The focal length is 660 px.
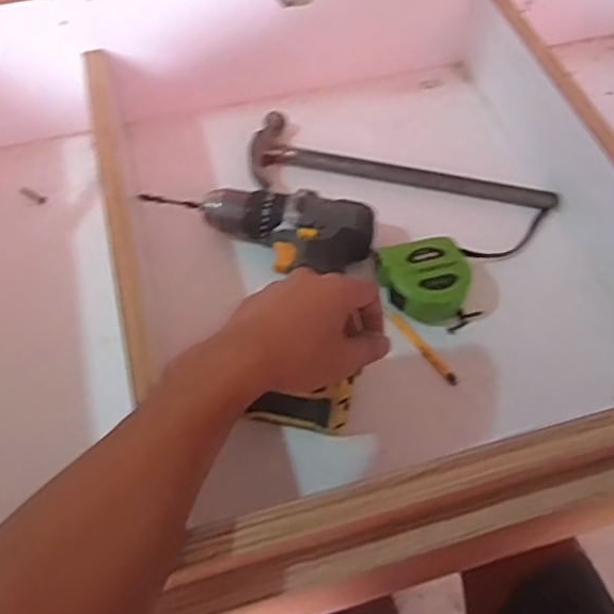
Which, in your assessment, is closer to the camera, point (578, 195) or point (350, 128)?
point (578, 195)

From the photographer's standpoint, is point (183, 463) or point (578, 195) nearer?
point (183, 463)

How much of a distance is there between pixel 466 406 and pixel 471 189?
0.23m

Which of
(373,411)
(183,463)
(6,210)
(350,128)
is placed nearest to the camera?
(183,463)

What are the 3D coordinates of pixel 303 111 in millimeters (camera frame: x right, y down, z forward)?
(-4, -221, 733)

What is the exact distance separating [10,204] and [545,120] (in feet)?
1.87

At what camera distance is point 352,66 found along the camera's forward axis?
746mm

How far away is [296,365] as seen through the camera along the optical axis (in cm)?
39.6

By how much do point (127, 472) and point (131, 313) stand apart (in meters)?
0.19

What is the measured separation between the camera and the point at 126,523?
1.007 ft

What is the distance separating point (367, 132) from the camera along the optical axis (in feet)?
2.39

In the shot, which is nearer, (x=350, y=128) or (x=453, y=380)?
(x=453, y=380)

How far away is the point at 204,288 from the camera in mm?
606

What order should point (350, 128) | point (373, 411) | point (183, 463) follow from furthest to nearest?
point (350, 128)
point (373, 411)
point (183, 463)

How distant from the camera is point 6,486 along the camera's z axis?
0.59 m

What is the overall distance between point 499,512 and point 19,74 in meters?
0.58

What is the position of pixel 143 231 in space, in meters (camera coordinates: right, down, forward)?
(-0.152, -0.071, 0.606)

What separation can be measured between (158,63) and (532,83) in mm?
412

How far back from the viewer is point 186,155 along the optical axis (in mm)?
693

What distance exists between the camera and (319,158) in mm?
673

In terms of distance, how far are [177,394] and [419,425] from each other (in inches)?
10.71

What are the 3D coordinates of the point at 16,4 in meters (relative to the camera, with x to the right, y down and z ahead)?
(-0.262, -0.272, 0.579)

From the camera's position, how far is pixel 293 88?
0.74m
